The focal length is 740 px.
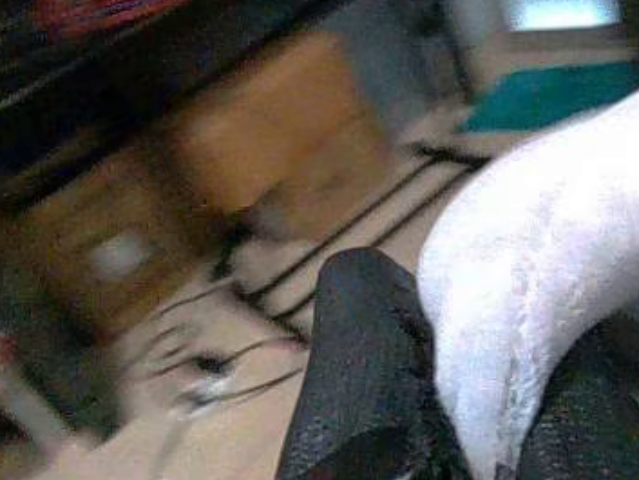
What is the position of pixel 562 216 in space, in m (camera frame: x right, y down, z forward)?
(0.022, -0.002, 0.066)

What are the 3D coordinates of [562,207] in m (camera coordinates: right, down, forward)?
(0.023, -0.003, 0.066)

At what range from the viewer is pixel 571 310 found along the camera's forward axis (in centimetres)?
6.2

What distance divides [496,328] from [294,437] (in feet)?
0.07

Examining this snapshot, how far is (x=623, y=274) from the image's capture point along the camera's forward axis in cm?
6.4

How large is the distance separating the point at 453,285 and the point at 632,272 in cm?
1.6

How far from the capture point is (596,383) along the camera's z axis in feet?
0.20

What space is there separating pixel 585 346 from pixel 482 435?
1.3 centimetres

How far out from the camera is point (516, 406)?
61mm

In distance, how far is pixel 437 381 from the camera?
0.209 ft

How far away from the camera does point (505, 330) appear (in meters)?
0.06

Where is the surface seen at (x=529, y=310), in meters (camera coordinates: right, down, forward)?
(0.018, 0.006, 0.062)

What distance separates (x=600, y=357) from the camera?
65mm

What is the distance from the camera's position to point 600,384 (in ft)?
0.20

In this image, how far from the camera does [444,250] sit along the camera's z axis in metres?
0.07
